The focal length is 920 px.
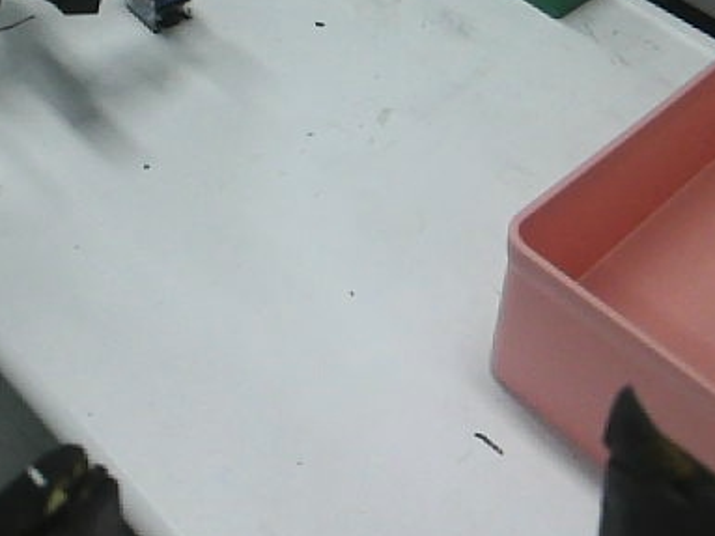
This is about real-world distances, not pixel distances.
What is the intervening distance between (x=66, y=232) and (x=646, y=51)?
0.382m

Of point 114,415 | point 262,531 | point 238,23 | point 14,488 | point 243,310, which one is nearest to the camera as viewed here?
point 14,488

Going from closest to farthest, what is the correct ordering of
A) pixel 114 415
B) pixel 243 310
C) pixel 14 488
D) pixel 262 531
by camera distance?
pixel 14 488 < pixel 262 531 < pixel 114 415 < pixel 243 310

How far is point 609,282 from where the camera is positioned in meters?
0.483

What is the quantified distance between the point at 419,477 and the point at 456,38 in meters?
0.310

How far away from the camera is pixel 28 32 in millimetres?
568

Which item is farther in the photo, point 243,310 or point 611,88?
point 611,88

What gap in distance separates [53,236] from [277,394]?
149mm

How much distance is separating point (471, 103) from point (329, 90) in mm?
88

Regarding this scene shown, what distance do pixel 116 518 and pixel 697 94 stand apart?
0.398m

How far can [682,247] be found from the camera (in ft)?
1.642

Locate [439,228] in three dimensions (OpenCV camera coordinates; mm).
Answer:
(45, -22, 504)

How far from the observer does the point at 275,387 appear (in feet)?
1.428

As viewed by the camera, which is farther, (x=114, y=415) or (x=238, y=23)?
(x=238, y=23)

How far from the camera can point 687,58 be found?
600mm

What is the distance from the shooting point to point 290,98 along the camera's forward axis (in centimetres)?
55.6

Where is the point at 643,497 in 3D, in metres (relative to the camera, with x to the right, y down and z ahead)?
(0.031, 0.025, 0.101)

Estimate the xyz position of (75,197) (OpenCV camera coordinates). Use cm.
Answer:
(-15.2, -3.8, 49.3)

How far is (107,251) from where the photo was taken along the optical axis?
1.555 feet

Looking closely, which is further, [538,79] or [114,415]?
[538,79]

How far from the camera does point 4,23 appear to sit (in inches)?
22.48

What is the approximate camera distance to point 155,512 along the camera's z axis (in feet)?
1.297

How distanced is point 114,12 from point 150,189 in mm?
155
